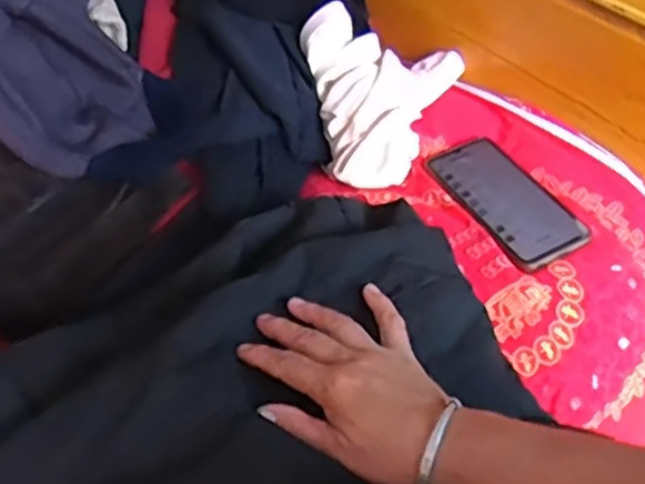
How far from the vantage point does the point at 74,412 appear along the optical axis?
451mm

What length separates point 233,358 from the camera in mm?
494

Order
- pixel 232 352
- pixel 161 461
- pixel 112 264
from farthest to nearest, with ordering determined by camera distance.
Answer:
pixel 112 264 → pixel 232 352 → pixel 161 461

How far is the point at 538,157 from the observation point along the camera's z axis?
701 mm

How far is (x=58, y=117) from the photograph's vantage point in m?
0.70

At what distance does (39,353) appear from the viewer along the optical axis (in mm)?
532

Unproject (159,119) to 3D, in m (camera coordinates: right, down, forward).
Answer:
(-0.159, -0.119, 0.739)

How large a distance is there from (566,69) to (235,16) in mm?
338

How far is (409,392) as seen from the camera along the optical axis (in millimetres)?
444

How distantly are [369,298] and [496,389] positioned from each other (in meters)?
0.11

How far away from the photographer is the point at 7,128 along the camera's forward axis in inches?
25.67

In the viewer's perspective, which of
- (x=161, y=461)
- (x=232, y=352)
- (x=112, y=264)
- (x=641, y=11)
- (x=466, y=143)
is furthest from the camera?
(x=466, y=143)

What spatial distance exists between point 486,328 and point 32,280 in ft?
1.26

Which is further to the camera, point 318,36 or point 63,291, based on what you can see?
point 318,36

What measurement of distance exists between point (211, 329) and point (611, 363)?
1.063 feet

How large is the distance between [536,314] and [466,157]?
18.9 cm

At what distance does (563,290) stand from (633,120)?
0.17 meters

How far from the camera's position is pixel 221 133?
0.70 meters

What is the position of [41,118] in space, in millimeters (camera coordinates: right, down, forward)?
(-250, -111, 682)

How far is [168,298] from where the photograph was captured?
569 mm

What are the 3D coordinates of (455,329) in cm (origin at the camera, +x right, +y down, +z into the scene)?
(9.3, 6.1, 51.9)

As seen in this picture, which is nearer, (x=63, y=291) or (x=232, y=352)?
(x=232, y=352)
